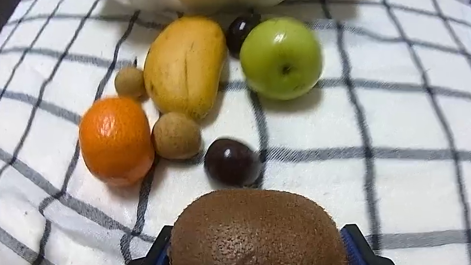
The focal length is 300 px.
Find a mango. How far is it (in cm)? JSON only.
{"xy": [183, 63], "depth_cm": 15.8}
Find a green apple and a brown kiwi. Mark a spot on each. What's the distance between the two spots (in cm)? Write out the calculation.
Green apple: pixel (280, 56), depth ≈ 15.3 cm
Brown kiwi: pixel (259, 262), depth ≈ 7.8 cm
Difference across the image ≈ 8.1 cm
Depth difference = 15.3 - 7.8 = 7.5 cm
Straight-line distance = sqrt(difference across the image^2 + depth difference^2) = sqrt(8.1^2 + 7.5^2) = 11.0 cm
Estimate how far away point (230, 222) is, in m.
0.086
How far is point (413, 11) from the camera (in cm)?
23.6
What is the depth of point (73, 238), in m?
0.135
